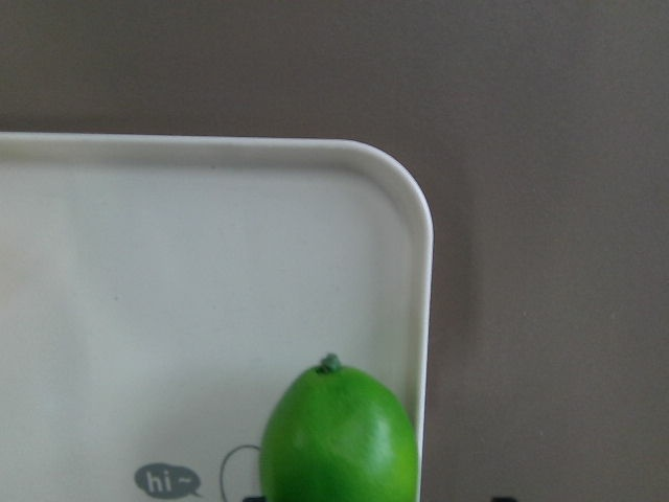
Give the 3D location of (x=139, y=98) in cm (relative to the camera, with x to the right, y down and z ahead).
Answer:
(-7.8, -6.0, 19.2)

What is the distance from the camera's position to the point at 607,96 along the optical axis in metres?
0.176

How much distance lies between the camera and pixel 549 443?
0.645 ft

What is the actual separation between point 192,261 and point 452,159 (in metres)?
0.111

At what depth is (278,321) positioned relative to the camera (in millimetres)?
198

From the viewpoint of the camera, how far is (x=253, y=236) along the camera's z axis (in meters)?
0.194

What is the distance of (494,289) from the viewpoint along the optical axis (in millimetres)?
189

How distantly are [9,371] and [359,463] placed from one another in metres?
0.160

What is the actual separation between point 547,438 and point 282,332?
0.116 meters

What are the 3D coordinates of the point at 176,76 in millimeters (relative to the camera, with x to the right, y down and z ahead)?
(-63, -68, 190)

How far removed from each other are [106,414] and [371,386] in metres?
0.120

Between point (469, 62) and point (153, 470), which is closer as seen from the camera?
point (469, 62)

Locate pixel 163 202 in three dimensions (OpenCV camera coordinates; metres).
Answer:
(-0.070, -0.019, 0.196)

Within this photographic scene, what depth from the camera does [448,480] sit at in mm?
202

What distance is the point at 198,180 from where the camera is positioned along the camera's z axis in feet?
0.636

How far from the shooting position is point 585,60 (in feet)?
0.575

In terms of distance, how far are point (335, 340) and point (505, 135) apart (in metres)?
0.103

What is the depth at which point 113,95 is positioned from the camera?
0.631 ft

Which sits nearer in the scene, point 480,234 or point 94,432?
point 480,234

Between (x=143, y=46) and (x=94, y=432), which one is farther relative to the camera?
(x=94, y=432)

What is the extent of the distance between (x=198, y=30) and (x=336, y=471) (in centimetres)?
16.8
